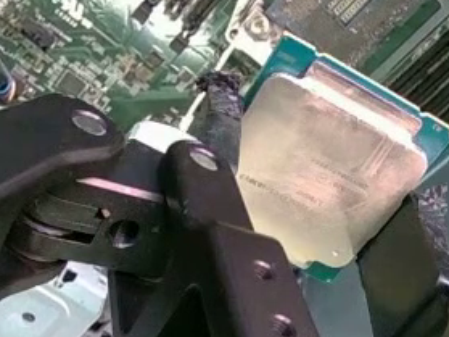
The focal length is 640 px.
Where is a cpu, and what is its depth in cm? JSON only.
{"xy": [330, 158], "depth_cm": 14.2}
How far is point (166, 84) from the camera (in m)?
0.31
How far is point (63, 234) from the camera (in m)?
0.10
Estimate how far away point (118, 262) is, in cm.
10.6
